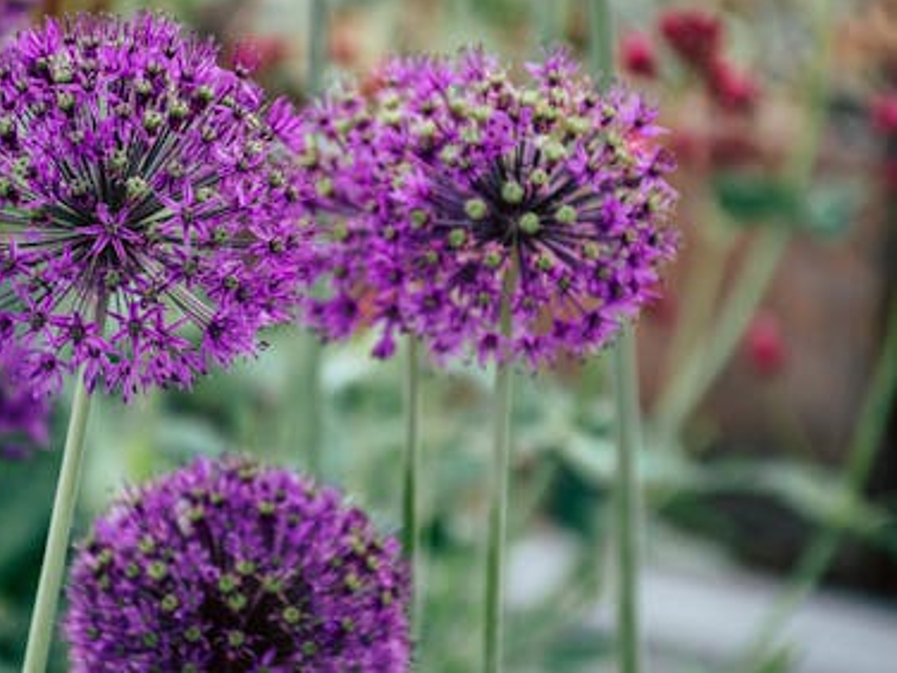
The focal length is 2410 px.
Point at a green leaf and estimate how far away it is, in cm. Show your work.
Location: (788, 204)
Edges: (714, 189), (857, 211)
Size in the image = √((857 − 714)² + (211 − 189)²) = 145 px
Physical size ≈ 5.1 cm
Distance = focal length × physical size ÷ size in the image = 2410 × 5.1 ÷ 145 = 84.8 cm
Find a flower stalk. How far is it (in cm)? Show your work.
Location: (497, 521)
Edges: (490, 671), (506, 363)
Size in the image = √((506 − 490)² + (671 − 363)²) = 308 px
Physical size ≈ 6.8 cm
Distance = focal length × physical size ÷ size in the image = 2410 × 6.8 ÷ 308 = 53.2 cm
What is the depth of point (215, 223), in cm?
49.6
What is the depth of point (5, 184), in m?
0.494
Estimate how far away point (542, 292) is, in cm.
52.2
